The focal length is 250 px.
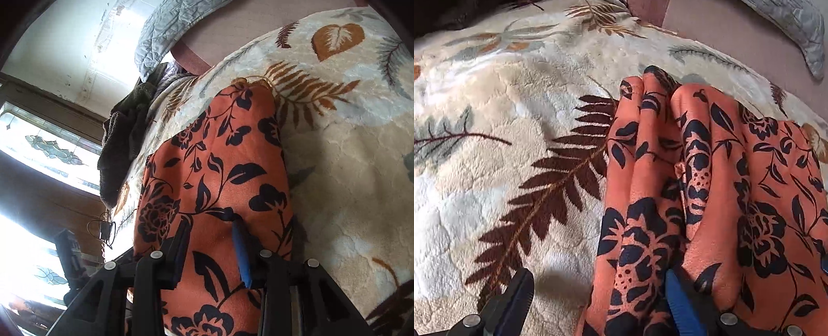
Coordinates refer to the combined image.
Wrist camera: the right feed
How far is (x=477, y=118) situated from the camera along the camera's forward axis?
163 millimetres

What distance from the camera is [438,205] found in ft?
0.392

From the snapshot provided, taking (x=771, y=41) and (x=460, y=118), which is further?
(x=771, y=41)

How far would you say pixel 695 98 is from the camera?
0.560 ft

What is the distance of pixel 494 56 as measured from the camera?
22.3cm

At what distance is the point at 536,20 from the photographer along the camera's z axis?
309mm

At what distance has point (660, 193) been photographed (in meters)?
0.124

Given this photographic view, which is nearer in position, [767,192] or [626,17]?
[767,192]

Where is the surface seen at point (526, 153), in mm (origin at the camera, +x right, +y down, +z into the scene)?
(-65, -11, 159)

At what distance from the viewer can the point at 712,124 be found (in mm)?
159

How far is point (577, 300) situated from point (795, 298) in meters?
0.133

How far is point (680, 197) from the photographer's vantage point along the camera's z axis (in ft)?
0.419

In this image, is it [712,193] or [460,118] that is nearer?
[712,193]

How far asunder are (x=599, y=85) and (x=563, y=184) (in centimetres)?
13.1

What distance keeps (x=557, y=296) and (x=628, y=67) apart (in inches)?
10.48

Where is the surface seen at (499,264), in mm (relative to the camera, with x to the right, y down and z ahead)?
(-66, 51, 114)

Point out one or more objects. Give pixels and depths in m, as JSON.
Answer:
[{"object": "cream leaf-patterned blanket", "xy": [438, 195], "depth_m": 0.124}]

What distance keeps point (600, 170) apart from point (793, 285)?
15.7 centimetres
